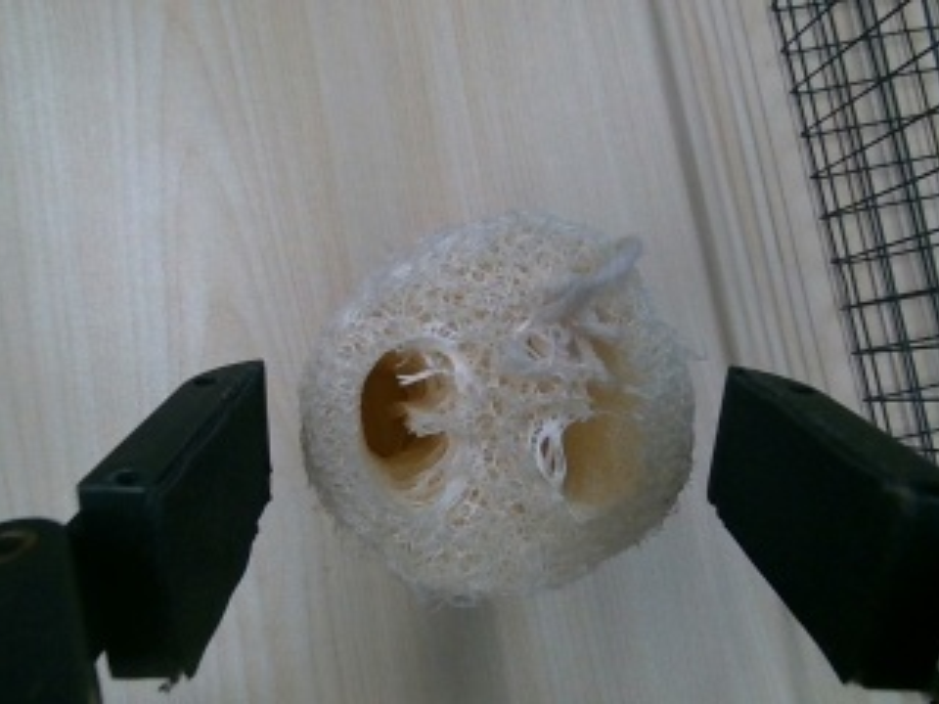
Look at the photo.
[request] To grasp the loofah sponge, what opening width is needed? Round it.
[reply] 6 cm
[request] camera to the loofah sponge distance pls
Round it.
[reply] 10 cm
